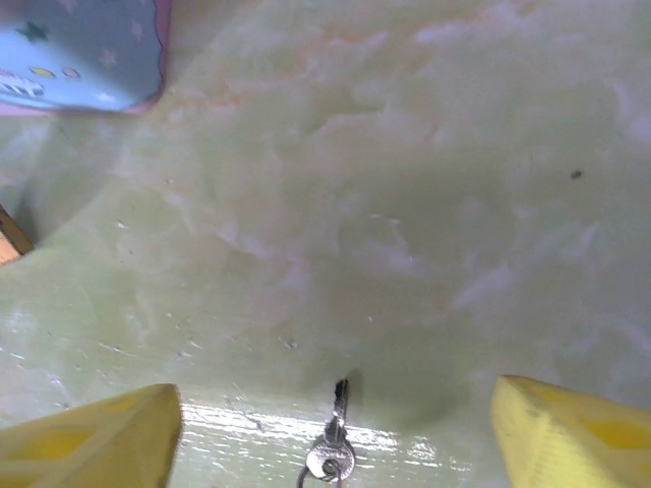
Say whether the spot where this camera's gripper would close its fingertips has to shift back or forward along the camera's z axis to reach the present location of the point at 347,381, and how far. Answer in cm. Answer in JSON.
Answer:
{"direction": "forward", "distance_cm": 4.4}

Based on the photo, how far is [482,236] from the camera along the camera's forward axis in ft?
0.432

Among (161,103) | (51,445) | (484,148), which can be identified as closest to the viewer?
(51,445)

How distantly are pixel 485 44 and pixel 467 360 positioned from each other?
0.107 meters

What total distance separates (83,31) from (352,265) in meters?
0.109

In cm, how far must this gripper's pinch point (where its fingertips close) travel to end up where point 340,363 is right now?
4.5

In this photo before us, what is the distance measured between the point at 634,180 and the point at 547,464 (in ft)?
0.324

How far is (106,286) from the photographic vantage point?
15.4 centimetres

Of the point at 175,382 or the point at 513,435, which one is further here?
the point at 175,382

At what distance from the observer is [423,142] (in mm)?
136

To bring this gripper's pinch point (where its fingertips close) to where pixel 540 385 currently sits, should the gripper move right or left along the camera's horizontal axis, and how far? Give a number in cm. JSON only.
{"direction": "right", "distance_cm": 4.3}

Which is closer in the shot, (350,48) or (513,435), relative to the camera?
(513,435)

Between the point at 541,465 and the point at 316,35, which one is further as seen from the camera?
the point at 316,35

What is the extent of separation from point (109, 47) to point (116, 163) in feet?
0.150

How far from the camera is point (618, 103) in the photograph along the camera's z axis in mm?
127

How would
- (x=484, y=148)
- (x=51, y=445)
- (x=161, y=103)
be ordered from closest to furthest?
(x=51, y=445) < (x=484, y=148) < (x=161, y=103)

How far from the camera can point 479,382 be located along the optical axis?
129 mm

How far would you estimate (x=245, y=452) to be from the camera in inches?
5.55

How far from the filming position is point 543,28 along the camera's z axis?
132 millimetres

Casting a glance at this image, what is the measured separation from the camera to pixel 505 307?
129 mm

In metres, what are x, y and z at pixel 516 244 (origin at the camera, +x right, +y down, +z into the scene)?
(0.062, 0.000, 0.130)

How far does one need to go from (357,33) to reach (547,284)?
109 millimetres

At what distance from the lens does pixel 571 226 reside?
0.127m

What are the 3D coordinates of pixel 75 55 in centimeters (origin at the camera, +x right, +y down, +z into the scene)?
(-7.5, -5.6, 11.6)

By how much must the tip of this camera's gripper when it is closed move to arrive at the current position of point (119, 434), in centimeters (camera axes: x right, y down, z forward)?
(-3.9, -0.3, -2.3)

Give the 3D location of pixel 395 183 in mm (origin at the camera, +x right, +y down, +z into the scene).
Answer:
(23, -21, 137)

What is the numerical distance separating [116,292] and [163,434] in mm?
84
